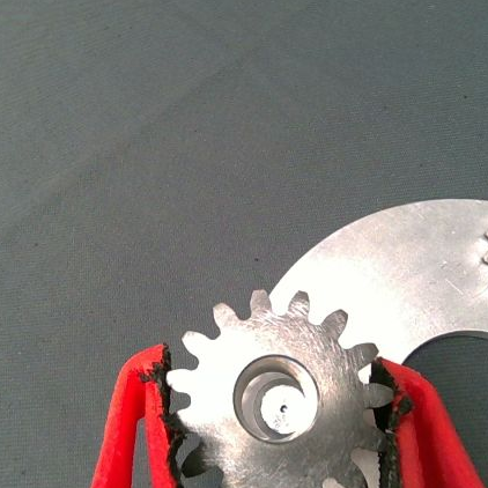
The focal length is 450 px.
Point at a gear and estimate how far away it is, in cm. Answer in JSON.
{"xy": [280, 397], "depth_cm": 8.2}
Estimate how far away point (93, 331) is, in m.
0.148
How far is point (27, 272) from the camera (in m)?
0.158
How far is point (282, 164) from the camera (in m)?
0.160
